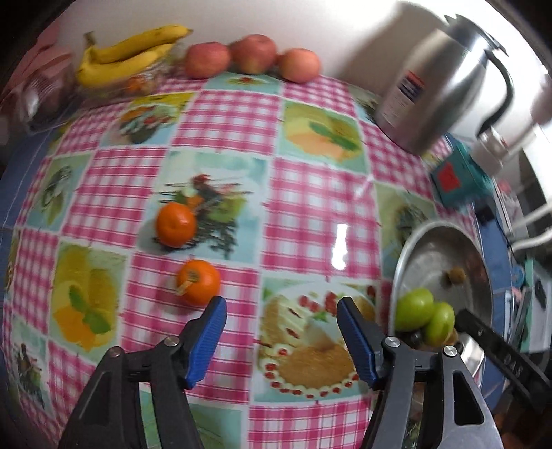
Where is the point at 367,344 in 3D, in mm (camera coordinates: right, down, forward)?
(36, 41, 74)

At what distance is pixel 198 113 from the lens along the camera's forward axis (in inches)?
8.68

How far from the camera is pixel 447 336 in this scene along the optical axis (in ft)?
0.509

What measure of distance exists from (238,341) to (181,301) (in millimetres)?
59

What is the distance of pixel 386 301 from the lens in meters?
0.192

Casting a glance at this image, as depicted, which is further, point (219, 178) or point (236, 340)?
point (219, 178)

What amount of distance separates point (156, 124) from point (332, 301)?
291 mm

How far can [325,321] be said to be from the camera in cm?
17.6

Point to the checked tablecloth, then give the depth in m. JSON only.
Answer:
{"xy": [310, 193], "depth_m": 0.211}

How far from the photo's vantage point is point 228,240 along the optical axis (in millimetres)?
183

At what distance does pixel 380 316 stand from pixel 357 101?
1.131 feet

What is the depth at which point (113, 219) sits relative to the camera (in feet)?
0.548

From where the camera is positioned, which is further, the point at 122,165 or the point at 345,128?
the point at 345,128

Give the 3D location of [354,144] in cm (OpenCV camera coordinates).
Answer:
(9.8, -13.1, 24.7)

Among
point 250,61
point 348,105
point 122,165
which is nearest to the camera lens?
point 122,165

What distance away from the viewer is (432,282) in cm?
20.9

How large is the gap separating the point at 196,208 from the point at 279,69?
0.273 m

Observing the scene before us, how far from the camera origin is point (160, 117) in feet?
0.690
